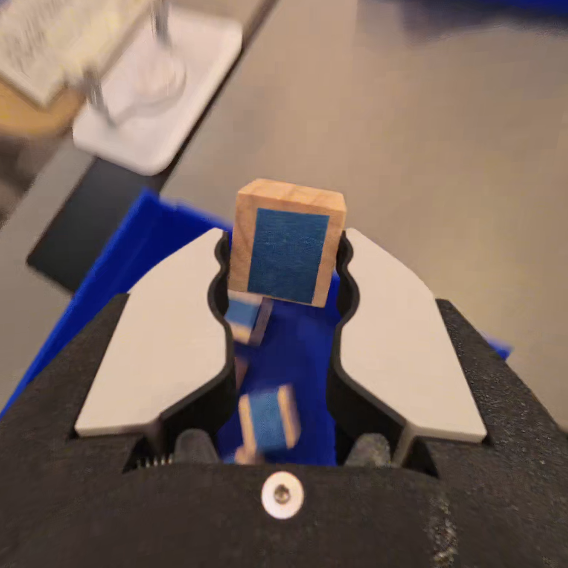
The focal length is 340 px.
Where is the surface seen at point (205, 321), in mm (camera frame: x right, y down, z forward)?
(-19, 9, 85)

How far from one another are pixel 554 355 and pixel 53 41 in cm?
46.5

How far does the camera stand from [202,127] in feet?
1.332

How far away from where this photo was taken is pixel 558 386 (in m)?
0.273

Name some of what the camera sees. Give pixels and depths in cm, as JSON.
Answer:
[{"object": "blue bin", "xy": [152, 243], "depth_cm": 30.3}, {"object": "wooden cube", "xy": [287, 241], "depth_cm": 12.2}, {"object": "grey table", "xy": [409, 132], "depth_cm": 34.7}]

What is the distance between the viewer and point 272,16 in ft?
1.385

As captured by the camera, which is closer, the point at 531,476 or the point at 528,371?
the point at 531,476

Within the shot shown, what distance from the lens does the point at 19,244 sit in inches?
16.66

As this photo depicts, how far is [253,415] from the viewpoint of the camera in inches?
10.90

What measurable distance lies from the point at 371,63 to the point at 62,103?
320 mm

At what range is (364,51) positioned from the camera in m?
0.380

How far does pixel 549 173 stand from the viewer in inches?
12.14

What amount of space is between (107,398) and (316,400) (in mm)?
259

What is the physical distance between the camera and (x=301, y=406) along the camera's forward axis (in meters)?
0.309

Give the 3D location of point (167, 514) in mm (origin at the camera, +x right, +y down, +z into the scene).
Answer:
(-16, 31, 50)
